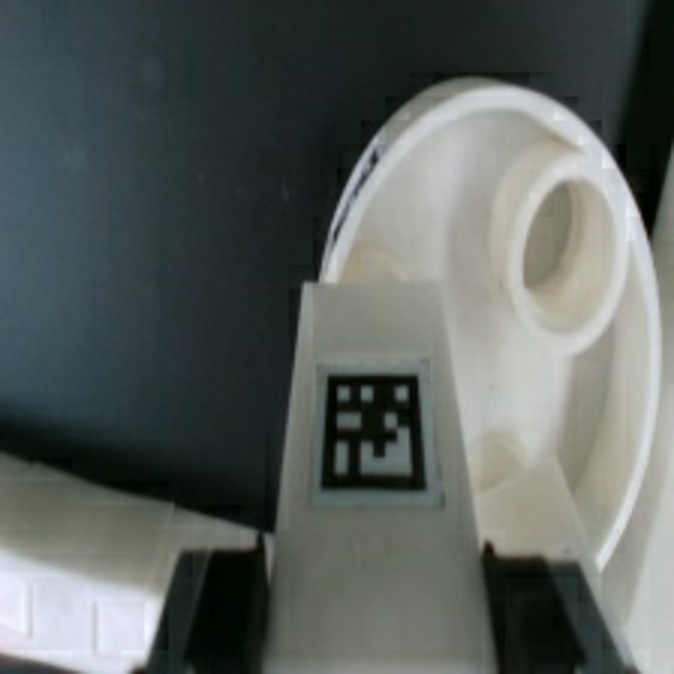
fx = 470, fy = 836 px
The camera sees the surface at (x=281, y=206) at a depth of 160 millimetres.
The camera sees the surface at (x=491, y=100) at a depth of 124 millimetres.
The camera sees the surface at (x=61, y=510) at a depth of 166 millimetres.
